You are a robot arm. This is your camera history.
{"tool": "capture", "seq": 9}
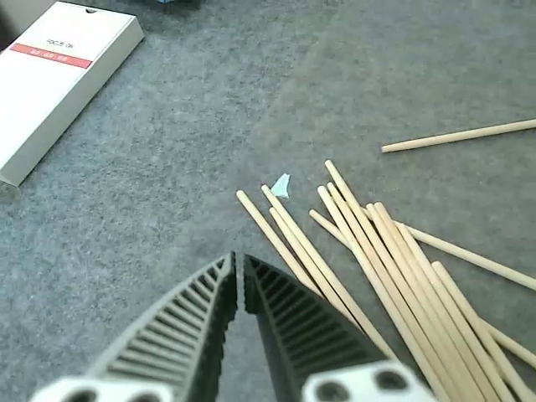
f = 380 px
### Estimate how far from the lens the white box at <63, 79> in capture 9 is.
Approx. 27cm.

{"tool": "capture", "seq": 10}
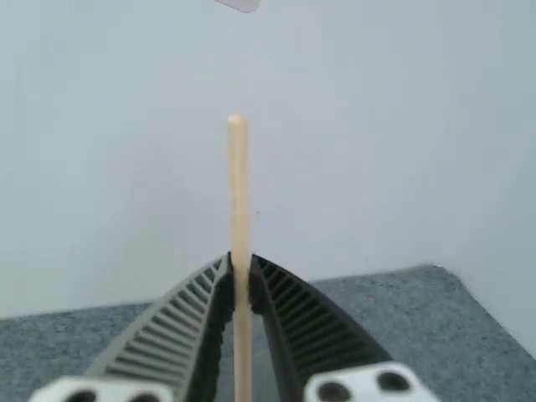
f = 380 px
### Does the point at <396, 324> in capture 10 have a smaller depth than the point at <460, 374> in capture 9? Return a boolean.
False

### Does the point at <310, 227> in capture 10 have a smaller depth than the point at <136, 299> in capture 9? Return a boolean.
False

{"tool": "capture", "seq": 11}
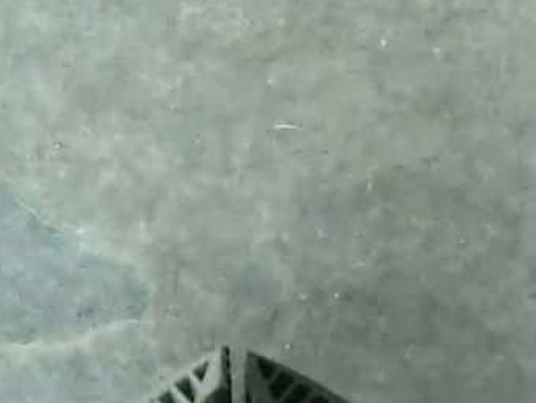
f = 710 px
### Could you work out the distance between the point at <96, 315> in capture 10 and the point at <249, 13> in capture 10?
Approx. 28cm.

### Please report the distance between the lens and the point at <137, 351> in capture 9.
Approx. 8cm.

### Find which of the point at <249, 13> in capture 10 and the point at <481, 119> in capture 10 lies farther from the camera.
The point at <481, 119> in capture 10.

